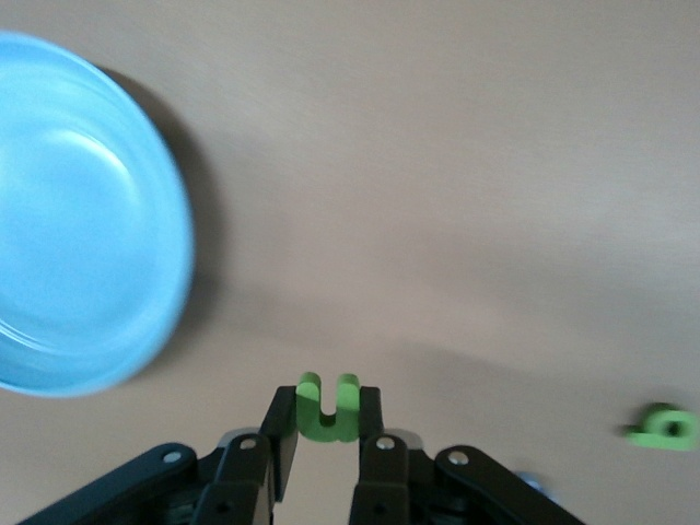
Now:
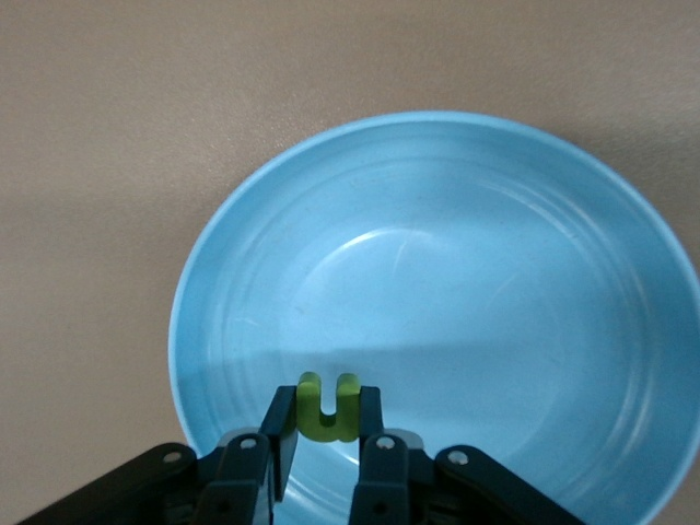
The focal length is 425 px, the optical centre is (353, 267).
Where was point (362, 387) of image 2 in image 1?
on the gripper
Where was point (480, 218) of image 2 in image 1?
[107, 137]
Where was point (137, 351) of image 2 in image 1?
out of view
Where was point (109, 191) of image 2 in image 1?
out of view
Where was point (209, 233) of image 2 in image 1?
out of view
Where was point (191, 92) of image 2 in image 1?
out of view
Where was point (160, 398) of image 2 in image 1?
out of view
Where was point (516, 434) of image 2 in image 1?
[105, 298]
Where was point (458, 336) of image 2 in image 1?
[82, 215]
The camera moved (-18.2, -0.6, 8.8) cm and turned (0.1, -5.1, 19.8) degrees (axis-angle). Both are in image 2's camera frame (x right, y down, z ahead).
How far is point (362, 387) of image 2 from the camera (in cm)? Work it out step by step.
Match in image 1: it moves with the camera, so can't triangulate
Depth ≈ 15.9 cm
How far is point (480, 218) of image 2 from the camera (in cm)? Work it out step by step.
Match in image 1: (107, 137)
Lens distortion: small
With the camera's turn undone = (107, 137) rotated by (-0.1, 5.1, -19.8) degrees = (127, 224)
Shift in x = 127 - 480 = -353 px
Pixels from centre = 127 - 353 = -226 px
Depth = (focal length * move right - pixels from centre * move ahead) / shift = (425 * (-18.2) - (-226) * 8.8) / (-353) = (-7735 - (-1988.8)) / (-353) = -5746.2 / (-353) = 16.3 cm
